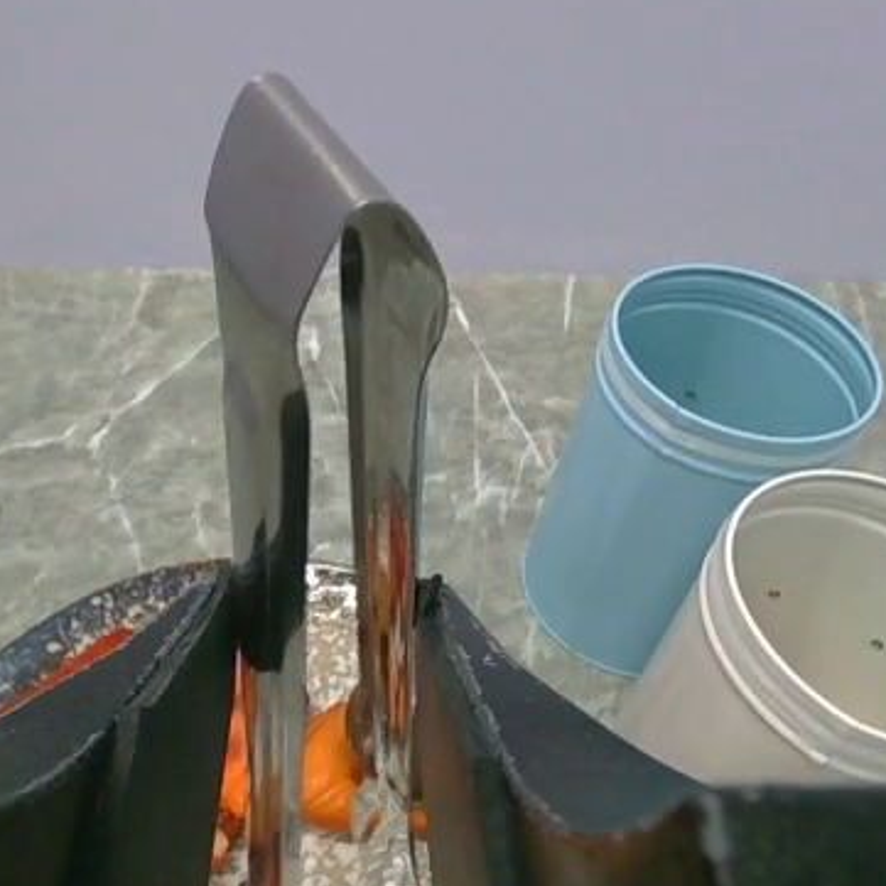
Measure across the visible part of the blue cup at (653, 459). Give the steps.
Real size ≈ 18.0 cm
Edge pixels: (526, 591), (811, 296)
Size in pixels = sqrt((811 - 526)^2 + (591 - 296)^2) = 410 px
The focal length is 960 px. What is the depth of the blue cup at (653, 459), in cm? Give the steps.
Distance = focal length * real size / size in pixels = 960 * 18.0 / 410 = 42.1 cm
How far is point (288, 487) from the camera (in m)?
0.129
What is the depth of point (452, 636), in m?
0.115
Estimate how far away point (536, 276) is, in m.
0.652
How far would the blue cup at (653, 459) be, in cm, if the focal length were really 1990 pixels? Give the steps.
Distance = focal length * real size / size in pixels = 1990 * 18.0 / 410 = 87.4 cm
